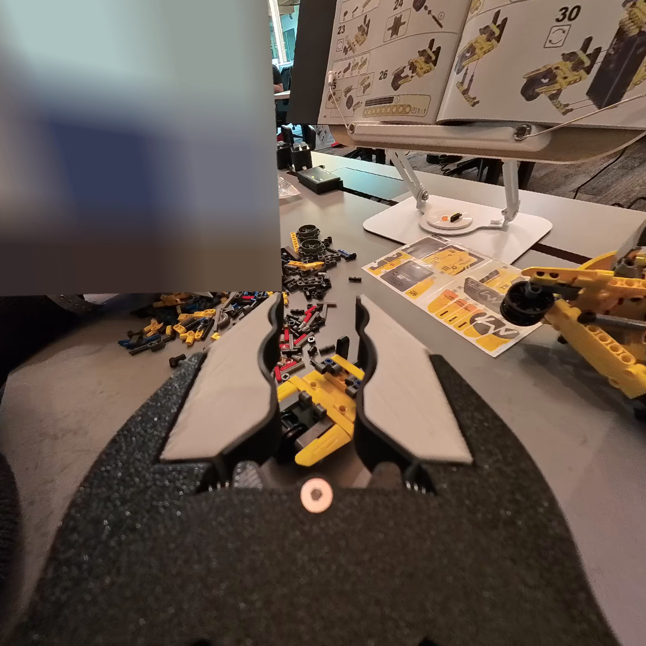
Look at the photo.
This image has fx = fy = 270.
Q: the depth at the spot at pixel (350, 323)?
A: 289 mm
Q: How much further away from here is the spot at pixel (323, 55) than the spot at pixel (567, 504)?
A: 205 mm
Q: How far is the spot at pixel (626, 133) from where the picture was taken?
A: 193 mm
Q: Now determine: the spot at pixel (621, 36) or the spot at pixel (222, 473), which is farther from the camera?
A: the spot at pixel (621, 36)
Q: For this image, is the spot at pixel (445, 248) less than 300 mm away from the camera?
A: no
Q: How far do you reckon the spot at pixel (350, 323) is from the spot at pixel (323, 55)?
A: 365 mm
